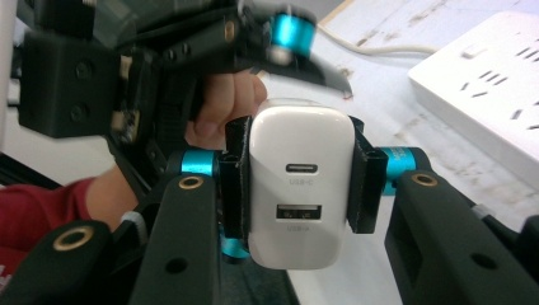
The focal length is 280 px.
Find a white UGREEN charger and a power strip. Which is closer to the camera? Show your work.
White UGREEN charger: pixel (301, 137), depth ≈ 9.0 cm
Power strip: pixel (476, 80), depth ≈ 19.0 cm
Comparison: 9.0 < 19.0
Closer to the camera: white UGREEN charger
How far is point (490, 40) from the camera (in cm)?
20.5
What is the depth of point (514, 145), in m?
0.149
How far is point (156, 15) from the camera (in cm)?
12.9
